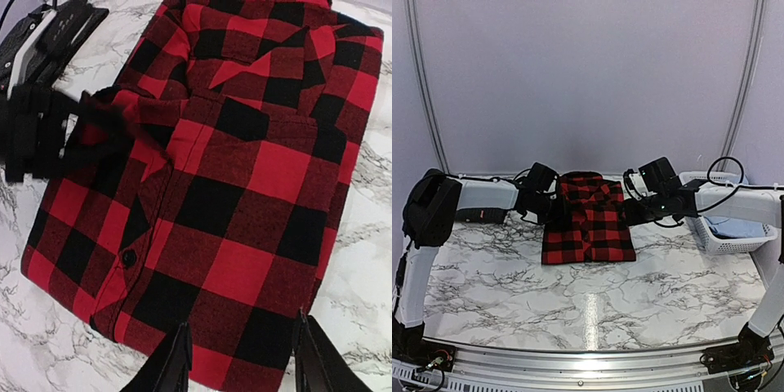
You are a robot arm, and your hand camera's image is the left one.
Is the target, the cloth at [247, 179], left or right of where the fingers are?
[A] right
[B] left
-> [A]
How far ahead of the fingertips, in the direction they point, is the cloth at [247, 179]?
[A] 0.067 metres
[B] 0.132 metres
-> [B]
